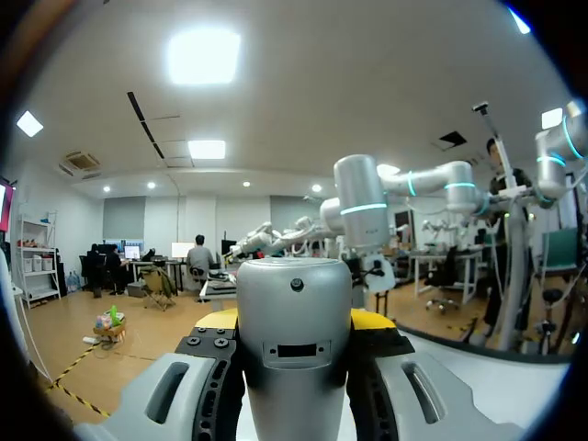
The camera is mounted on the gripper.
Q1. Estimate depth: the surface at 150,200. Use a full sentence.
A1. Looking through the camera, the surface at 150,200 is about 4077mm away.

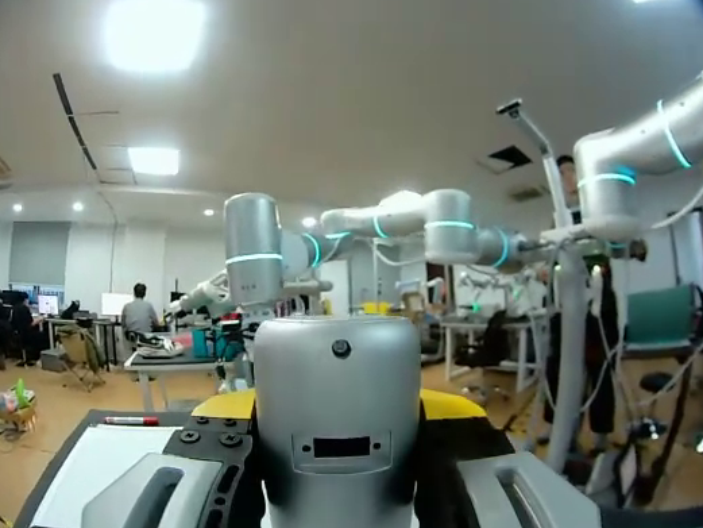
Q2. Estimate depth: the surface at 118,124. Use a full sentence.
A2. Looking through the camera, the surface at 118,124 is about 1745mm away.

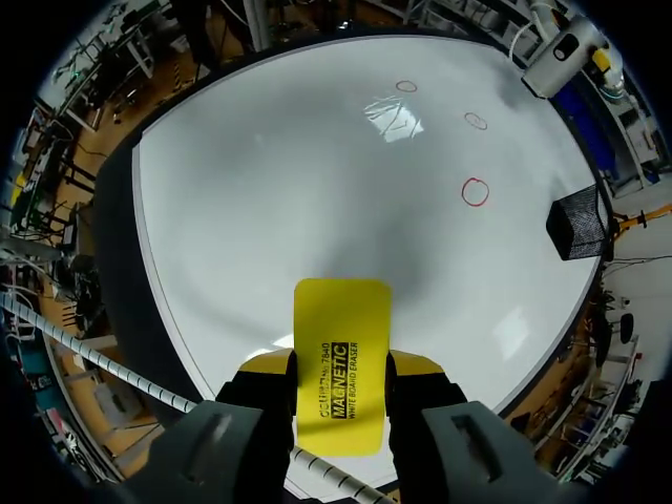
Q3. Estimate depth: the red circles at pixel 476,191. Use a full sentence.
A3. Looking through the camera, the red circles at pixel 476,191 is about 206mm away.

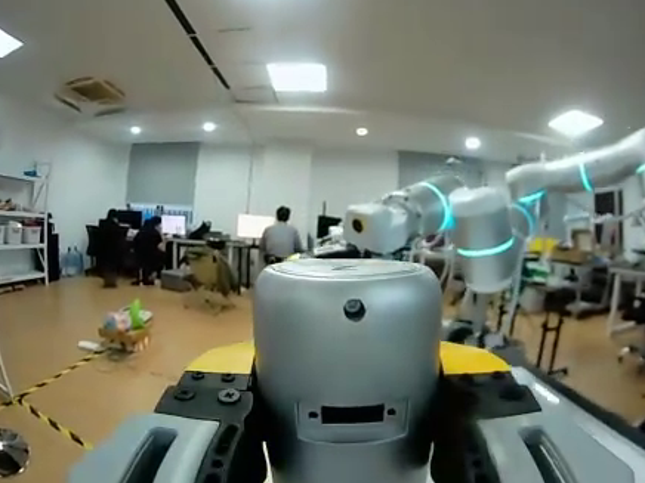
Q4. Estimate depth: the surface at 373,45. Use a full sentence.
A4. Looking through the camera, the surface at 373,45 is about 2293mm away.

